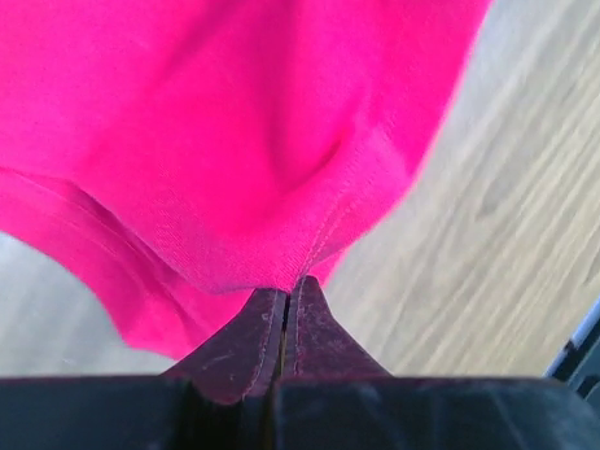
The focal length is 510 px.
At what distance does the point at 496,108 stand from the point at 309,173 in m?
0.15

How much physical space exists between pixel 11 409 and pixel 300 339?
0.06 metres

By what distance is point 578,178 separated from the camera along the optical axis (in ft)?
0.93

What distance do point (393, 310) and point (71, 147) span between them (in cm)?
17.4

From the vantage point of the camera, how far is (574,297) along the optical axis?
30.5 centimetres

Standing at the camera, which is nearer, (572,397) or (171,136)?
(572,397)

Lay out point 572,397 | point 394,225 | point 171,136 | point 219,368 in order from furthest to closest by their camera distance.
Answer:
point 394,225 > point 171,136 > point 219,368 > point 572,397

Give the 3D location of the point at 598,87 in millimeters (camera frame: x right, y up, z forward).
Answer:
(163, 75, 271)

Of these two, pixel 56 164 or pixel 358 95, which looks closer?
pixel 358 95

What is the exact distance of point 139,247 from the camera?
21.8 centimetres

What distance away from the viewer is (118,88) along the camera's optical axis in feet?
0.67

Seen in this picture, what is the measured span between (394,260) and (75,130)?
0.16 metres

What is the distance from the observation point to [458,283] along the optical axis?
277mm

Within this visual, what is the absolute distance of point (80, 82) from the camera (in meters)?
0.20

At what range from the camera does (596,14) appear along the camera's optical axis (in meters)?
0.26

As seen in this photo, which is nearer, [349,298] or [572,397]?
[572,397]

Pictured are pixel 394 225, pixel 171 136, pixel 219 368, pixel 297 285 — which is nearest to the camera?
pixel 219 368

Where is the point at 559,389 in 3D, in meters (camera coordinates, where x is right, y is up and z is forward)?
(0.017, -0.011, 0.033)

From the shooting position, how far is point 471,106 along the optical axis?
253 mm

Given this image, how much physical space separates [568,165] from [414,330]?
0.13m

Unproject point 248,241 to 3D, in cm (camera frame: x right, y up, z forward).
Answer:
(-1.4, -0.5, 13.6)

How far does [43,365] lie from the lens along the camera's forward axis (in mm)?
226

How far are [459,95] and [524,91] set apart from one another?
39mm
